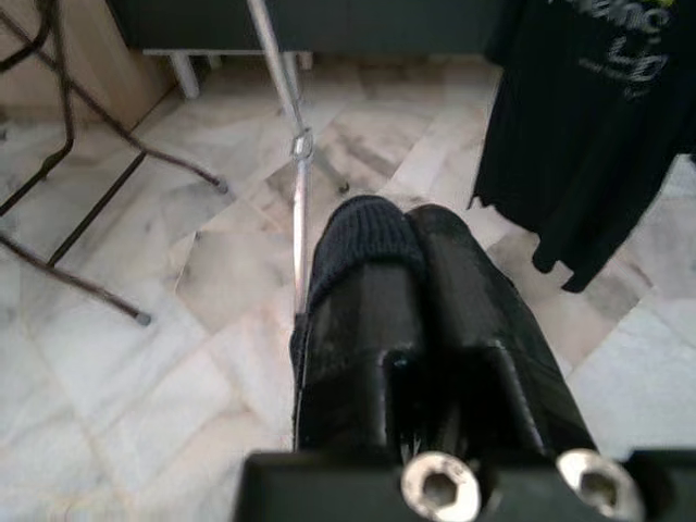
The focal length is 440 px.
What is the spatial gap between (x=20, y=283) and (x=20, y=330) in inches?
6.07

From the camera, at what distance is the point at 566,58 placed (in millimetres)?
620

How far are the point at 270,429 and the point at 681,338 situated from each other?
32.92 inches

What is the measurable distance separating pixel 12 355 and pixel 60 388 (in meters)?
0.16

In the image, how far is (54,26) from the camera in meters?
0.91

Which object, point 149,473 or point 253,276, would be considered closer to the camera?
point 149,473

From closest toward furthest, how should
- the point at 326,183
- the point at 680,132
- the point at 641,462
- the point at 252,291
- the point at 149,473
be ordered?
1. the point at 641,462
2. the point at 680,132
3. the point at 149,473
4. the point at 252,291
5. the point at 326,183

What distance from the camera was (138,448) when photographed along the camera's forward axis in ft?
2.62

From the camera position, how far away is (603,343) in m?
0.88

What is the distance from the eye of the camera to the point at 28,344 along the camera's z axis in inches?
37.48

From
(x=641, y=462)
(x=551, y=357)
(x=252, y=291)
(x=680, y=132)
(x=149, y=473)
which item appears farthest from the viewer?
(x=252, y=291)

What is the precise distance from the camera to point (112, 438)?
81.2 centimetres

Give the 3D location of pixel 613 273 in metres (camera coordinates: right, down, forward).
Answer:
(0.605, 0.043, 0.986)

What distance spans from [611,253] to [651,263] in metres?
0.39

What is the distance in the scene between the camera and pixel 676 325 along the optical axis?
89.4 centimetres

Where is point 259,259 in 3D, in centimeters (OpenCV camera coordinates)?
(-22.0, 1.2, 108.1)

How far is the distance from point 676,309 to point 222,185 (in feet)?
3.79

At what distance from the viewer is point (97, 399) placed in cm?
86.2

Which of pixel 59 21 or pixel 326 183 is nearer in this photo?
pixel 59 21

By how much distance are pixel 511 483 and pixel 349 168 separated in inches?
50.60

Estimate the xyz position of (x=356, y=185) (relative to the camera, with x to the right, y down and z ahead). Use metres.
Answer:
(0.023, -0.198, 1.248)

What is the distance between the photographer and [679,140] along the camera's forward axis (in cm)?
52.8
